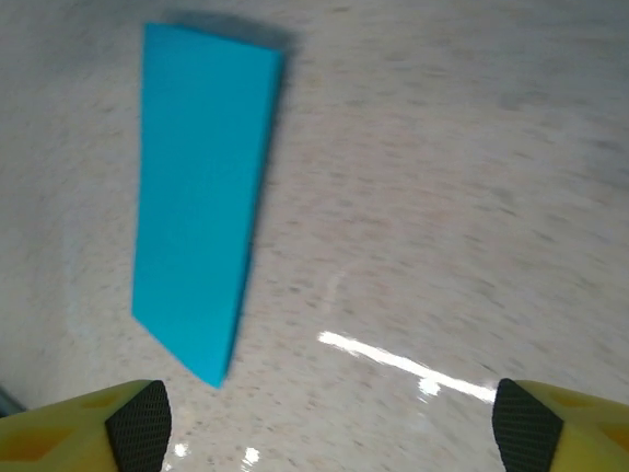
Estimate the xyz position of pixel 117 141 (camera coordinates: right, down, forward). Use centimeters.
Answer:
(-13.2, -6.3, 28.9)

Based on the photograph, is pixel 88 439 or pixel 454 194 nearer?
pixel 88 439

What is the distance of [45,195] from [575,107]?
0.39 metres

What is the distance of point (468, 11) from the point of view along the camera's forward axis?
151 mm

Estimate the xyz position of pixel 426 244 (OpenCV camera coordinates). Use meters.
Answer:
(0.046, 0.004, 0.174)

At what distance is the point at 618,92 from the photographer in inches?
5.11

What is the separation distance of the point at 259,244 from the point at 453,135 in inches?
4.48

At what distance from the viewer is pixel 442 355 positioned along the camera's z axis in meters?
0.18

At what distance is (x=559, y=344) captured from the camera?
150 mm

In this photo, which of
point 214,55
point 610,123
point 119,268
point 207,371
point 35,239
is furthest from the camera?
point 35,239

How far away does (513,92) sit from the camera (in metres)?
0.15

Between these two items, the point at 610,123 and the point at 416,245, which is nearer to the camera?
the point at 610,123

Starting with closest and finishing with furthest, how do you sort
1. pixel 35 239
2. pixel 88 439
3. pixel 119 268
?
pixel 88 439 → pixel 119 268 → pixel 35 239

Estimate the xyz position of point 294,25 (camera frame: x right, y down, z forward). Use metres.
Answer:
(-0.009, -0.095, 0.195)

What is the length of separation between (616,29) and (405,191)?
0.280 ft

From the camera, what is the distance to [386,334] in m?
0.19

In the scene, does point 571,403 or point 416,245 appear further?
point 416,245

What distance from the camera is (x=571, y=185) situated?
0.14 m

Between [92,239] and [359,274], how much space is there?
232mm

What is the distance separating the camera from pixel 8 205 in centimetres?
41.1

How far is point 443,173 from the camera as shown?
0.17 m

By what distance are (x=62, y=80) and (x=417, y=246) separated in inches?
11.58

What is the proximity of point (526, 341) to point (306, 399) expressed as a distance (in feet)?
0.39
